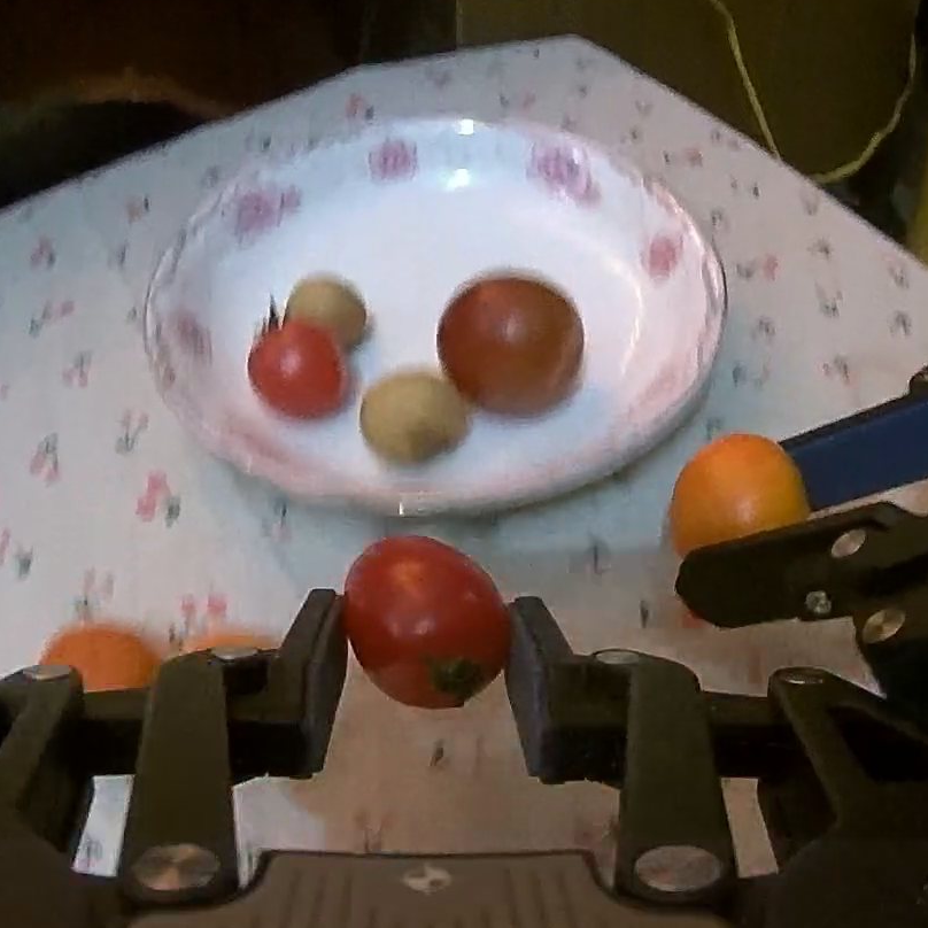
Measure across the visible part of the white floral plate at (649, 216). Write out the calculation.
Actual size: about 17.4 cm
Opposite edges: (142, 326), (724, 306)
Apparent size = sqrt((724 - 142)^2 + (326 - 306)^2) = 582 px
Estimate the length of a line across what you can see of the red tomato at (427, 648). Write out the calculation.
Actual size: about 2.9 cm
Opposite edges: (427, 538), (427, 709)
Apparent size = 709 - 538 = 171 px
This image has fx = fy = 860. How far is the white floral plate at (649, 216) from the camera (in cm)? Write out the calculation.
Depth = focal length * actual size / apparent size = 860 * 17.4 / 582 = 25.7 cm
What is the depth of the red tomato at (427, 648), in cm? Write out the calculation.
Depth = focal length * actual size / apparent size = 860 * 2.9 / 171 = 14.6 cm
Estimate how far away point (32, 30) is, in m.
0.381
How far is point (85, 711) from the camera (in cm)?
9.0
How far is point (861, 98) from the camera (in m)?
0.570
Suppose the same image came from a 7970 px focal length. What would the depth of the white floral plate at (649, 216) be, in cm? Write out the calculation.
Depth = focal length * actual size / apparent size = 7970 * 17.4 / 582 = 238.3 cm
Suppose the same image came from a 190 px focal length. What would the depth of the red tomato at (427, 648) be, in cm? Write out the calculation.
Depth = focal length * actual size / apparent size = 190 * 2.9 / 171 = 3.2 cm
